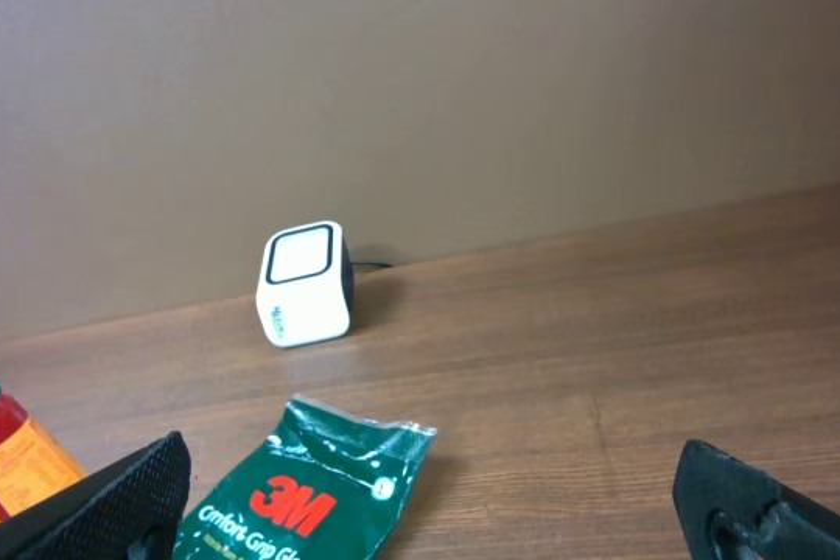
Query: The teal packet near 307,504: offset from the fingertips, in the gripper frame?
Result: left 0.078 meters / down 0.183 meters / forward 0.150 meters
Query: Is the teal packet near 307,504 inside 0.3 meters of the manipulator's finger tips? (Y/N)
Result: Y
